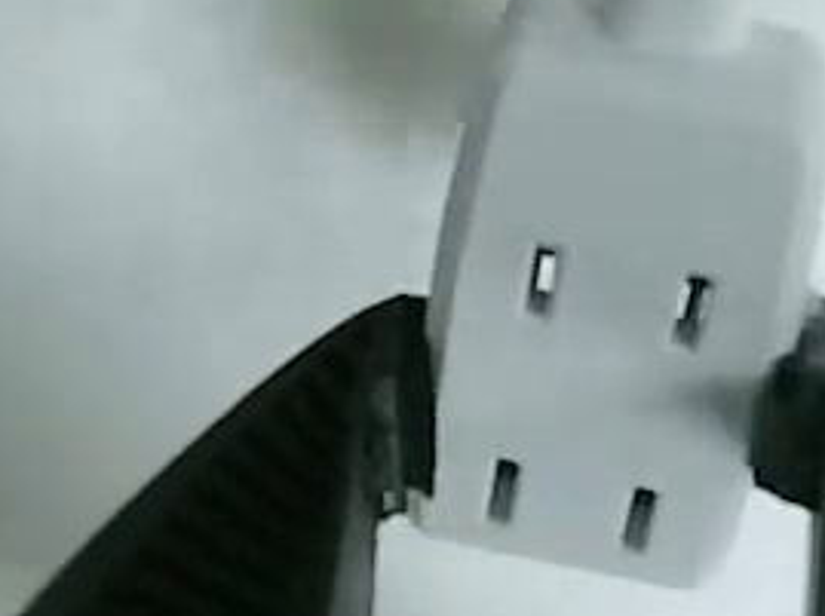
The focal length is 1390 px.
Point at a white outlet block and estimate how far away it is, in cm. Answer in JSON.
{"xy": [624, 176], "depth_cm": 11.8}
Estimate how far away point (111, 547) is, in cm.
9.7
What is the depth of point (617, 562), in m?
0.131
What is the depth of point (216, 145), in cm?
16.8
